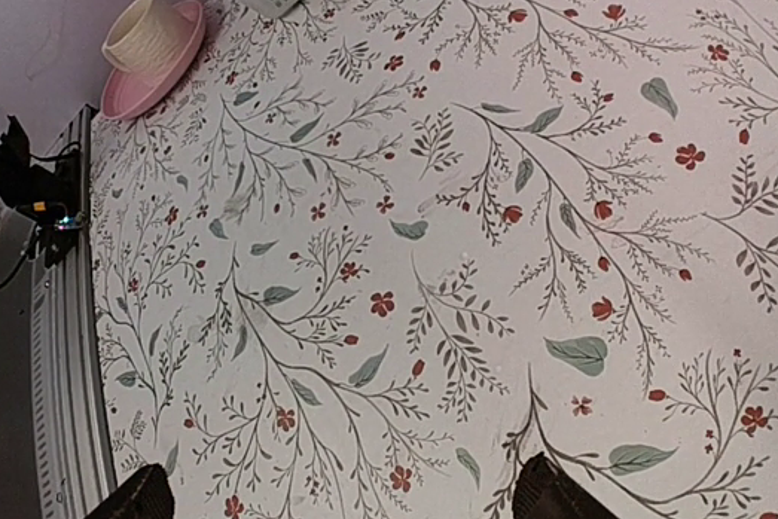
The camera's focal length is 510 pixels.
the floral table cover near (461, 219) horizontal side vs hand ... right
the floral table cover along-axis offset from fingertips ... 8.3 inches
